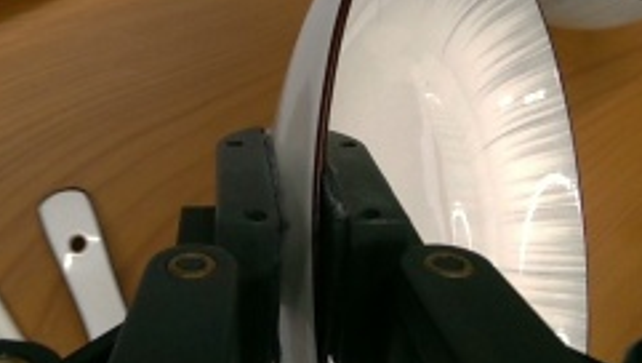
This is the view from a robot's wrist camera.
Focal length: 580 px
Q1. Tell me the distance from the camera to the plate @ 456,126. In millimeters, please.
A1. 189 millimeters

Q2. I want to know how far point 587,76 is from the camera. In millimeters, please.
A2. 290 millimeters

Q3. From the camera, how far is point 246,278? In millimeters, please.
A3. 82 millimeters

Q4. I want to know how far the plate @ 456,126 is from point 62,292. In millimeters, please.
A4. 139 millimeters

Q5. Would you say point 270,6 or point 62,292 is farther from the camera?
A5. point 270,6

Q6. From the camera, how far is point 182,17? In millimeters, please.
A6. 213 millimeters

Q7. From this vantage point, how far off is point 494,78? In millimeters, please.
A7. 193 millimeters

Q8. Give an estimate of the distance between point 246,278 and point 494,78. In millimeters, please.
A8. 137 millimeters

